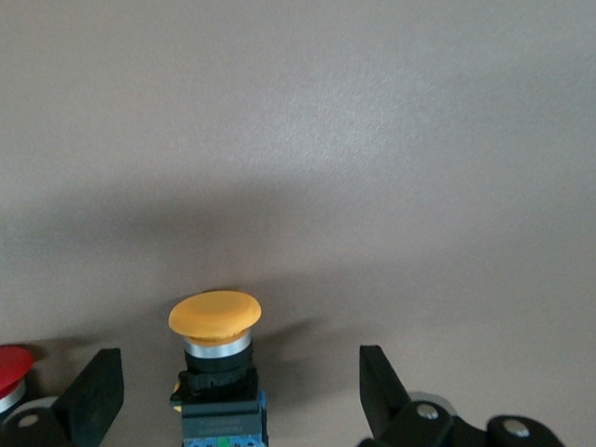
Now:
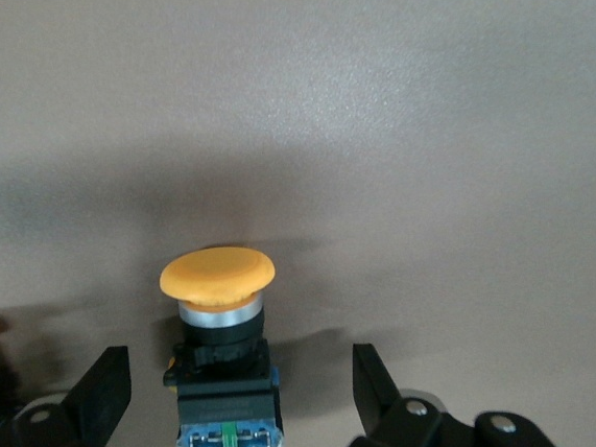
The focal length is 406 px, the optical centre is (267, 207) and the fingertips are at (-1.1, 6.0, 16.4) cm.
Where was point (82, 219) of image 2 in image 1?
[107, 255]
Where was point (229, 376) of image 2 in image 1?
[224, 398]
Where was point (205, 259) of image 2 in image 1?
[205, 302]
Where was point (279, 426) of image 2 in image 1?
[264, 441]
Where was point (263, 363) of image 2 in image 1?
[252, 388]
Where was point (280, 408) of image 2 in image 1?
[266, 427]
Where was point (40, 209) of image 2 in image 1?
[70, 247]
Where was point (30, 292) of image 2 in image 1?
[62, 326]
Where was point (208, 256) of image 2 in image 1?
[207, 299]
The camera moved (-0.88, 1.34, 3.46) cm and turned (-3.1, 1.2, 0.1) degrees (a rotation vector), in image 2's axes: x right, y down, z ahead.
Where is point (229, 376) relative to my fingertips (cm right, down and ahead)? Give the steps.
Same point in image 1: (224, 398)
Lens distortion: small, but the shift is too small to rely on once the turn is undone
Depth by eye: about 14.0 cm
Right of the camera = (x - centre x) * depth / focal length = (229 - 267) * 14.0 / 406 = -1.3 cm
Down from the camera = (y - centre y) * depth / focal length = (376 - 207) * 14.0 / 406 = 5.8 cm
From the fingertips = (right, down, depth) - fingertips = (-1.3, 5.8, 14.0) - (-1.1, 6.0, 16.4) = (-0.2, -0.2, -2.4) cm
Between the fingers? yes
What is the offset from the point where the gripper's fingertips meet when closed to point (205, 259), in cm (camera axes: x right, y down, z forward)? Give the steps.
Same point in image 1: (205, 302)
Lens distortion: small
Corrected for the turn = (205, 302) rotated by (3.1, -1.2, -0.1) degrees = (197, 279)
Parallax in y = 279 - 259 = 20 px
Pixels from centre = 279 - 207 = 72 px
Depth = (focal length * move down - pixels from centre * move ahead) / parallax = (406 * 1.34 - 72 * 3.46) / 20 = (544.04 - 249.12) / 20 = 294.92 / 20 = 14.7 cm
Right of the camera = (x - centre x) * depth / focal length = (205 - 267) * 14.7 / 406 = -2.2 cm
Down from the camera = (y - centre y) * depth / focal length = (259 - 207) * 14.7 / 406 = 1.9 cm
From the fingertips = (right, down, depth) - fingertips = (-2.2, 1.9, 14.7) - (-1.1, 6.0, 16.4) = (-1.1, -4.1, -1.7) cm
Between the fingers? no
